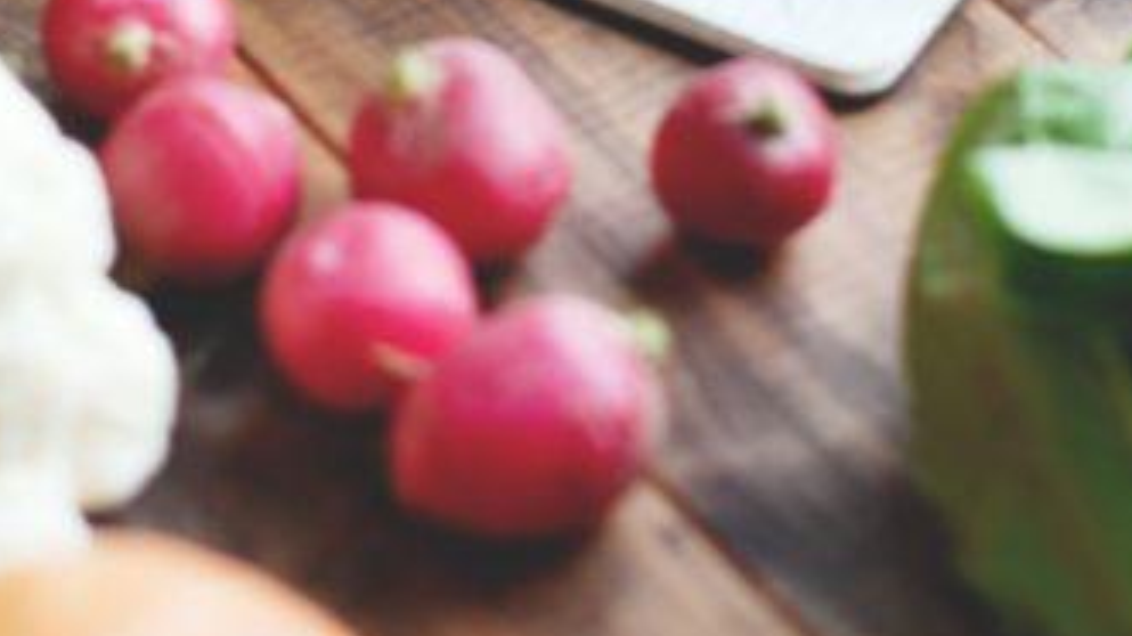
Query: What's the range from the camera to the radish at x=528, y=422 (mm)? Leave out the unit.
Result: 604
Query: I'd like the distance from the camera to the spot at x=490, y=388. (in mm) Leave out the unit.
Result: 606
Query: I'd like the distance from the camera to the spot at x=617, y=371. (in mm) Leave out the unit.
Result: 611
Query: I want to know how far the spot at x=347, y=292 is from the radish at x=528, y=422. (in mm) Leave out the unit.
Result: 39
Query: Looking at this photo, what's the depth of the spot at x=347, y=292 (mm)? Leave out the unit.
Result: 621
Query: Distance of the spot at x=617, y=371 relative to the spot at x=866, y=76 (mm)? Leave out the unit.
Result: 92
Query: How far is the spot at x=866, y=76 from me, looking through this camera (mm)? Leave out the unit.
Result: 677
